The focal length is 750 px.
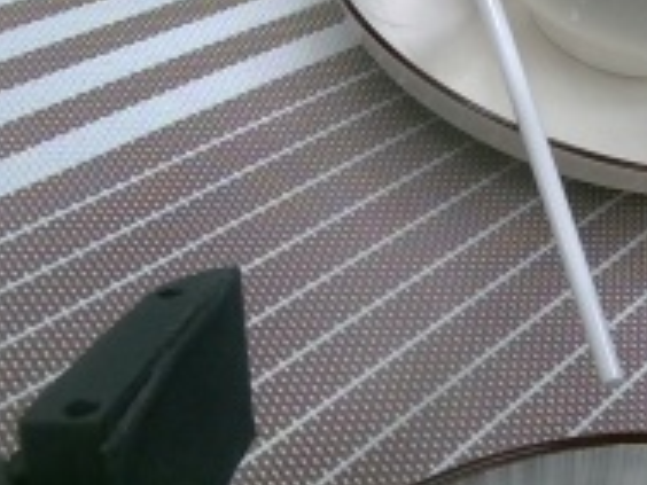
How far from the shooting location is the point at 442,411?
15.7 centimetres

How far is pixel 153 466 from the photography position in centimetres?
7.4

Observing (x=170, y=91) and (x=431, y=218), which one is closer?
(x=431, y=218)

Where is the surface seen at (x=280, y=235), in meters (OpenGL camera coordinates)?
(-0.010, 0.002, -0.184)

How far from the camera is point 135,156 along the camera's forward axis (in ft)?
0.650

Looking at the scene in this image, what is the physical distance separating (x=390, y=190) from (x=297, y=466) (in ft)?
0.252

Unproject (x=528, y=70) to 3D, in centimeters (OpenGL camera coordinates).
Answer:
(6.1, 5.1, -21.6)

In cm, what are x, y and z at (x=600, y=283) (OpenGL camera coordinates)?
(6.9, -1.0, -17.8)

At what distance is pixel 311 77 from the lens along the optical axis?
0.219 meters

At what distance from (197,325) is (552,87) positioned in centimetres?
15.9

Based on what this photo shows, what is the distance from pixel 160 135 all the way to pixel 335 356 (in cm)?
7.9

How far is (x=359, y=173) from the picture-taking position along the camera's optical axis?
19.7cm

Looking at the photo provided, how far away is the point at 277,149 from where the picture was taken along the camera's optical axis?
0.660 feet

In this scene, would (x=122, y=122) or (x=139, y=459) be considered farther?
(x=122, y=122)

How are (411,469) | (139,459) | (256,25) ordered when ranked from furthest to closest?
(256,25) > (411,469) > (139,459)

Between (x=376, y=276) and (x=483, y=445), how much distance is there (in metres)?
0.047

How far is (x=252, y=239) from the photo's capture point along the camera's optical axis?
0.601 ft

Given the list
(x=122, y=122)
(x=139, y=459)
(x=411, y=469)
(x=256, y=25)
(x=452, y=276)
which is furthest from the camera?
(x=256, y=25)

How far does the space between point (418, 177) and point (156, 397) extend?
0.133m

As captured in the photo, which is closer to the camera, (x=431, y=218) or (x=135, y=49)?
(x=431, y=218)

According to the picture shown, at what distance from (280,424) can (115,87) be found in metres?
0.109

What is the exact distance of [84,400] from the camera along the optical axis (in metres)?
0.071

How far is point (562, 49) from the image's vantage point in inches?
8.59
